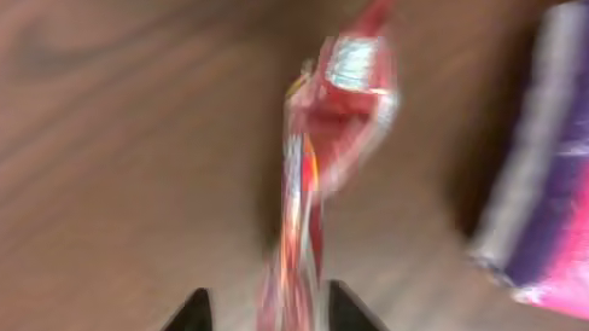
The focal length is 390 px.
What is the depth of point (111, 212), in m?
0.228
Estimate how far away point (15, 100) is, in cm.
22.7
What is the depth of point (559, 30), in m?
0.169
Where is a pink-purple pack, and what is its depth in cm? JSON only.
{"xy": [560, 242], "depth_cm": 16.0}
